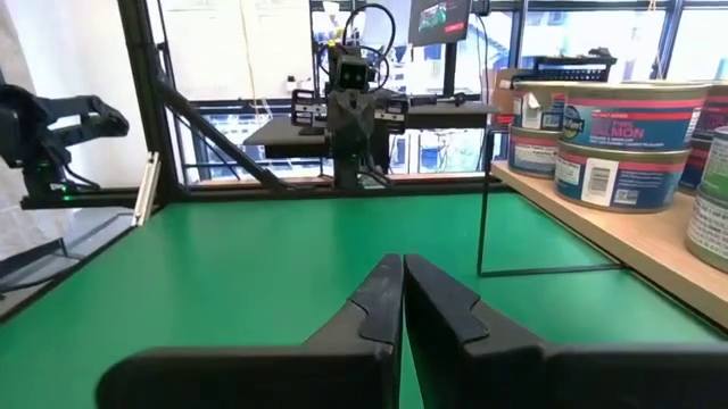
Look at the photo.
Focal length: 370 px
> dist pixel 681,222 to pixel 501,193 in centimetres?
52.9 cm
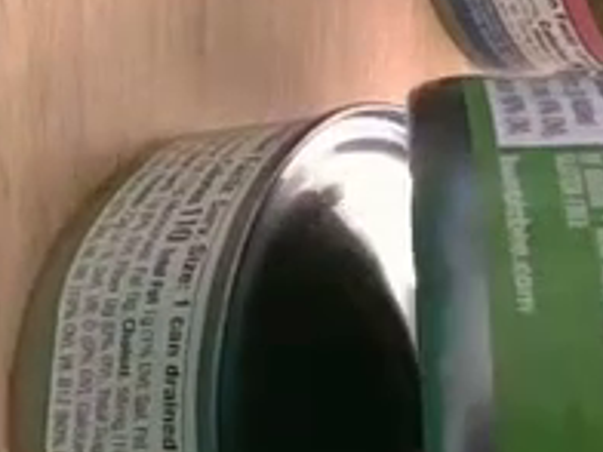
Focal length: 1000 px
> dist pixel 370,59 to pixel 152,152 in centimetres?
6.6 cm
